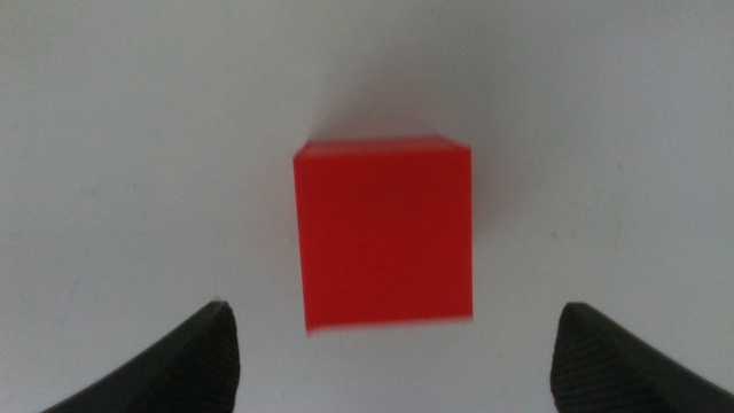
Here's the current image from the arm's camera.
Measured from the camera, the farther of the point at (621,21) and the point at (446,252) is the point at (621,21).
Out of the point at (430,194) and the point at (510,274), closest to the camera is the point at (430,194).
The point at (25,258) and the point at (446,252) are 15.4 cm apart.
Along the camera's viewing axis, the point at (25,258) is 19.1 cm out.
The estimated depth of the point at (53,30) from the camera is 17.5 cm.
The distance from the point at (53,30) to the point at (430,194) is 13.8 cm.
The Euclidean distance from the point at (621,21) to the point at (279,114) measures 12.6 cm.
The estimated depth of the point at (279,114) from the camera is 18.5 cm.
